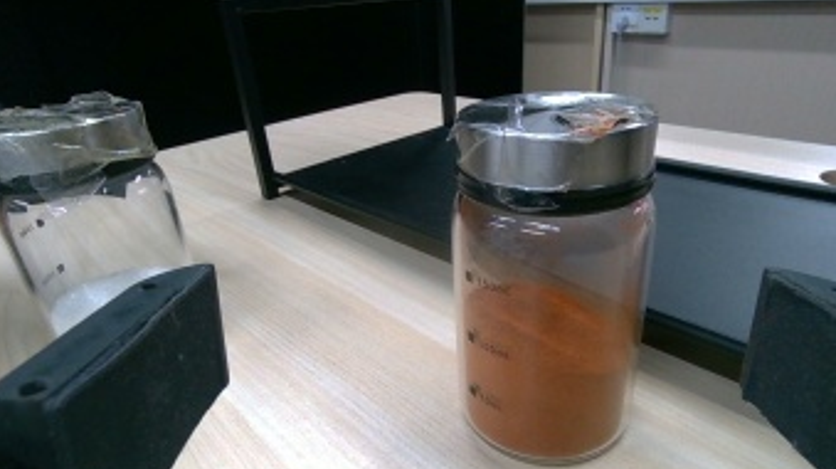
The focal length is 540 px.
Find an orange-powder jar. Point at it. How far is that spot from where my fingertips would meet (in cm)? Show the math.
Where the fingertips would meet: pixel (473, 275), depth ≈ 11.2 cm
Orange-powder jar: pixel (553, 275), depth ≈ 16.3 cm
Ahead = object depth − fingertip depth = 16.3 − 11.2 = 5.1 cm
Right of the fingertips ≈ 2.8 cm
Down from the fingertips ≈ 0.3 cm
Straight-line distance = √(ahead² + right² + down²) = √(5.1² + 2.8² + 0.3²) = 5.8 cm
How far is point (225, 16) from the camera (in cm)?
37.4
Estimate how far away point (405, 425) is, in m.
0.21
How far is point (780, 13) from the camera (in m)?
1.35
